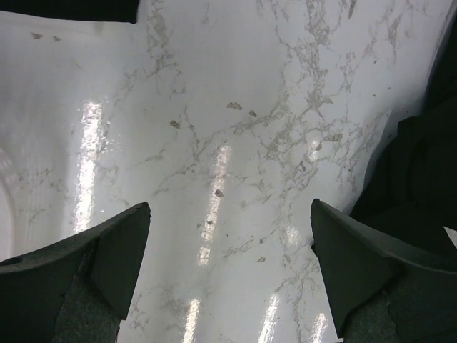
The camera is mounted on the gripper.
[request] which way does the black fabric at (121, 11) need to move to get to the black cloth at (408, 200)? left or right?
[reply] right
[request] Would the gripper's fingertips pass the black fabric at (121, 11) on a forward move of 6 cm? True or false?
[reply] false
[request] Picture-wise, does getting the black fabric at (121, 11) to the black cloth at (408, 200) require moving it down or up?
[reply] down
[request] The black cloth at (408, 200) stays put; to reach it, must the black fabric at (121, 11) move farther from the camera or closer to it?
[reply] farther
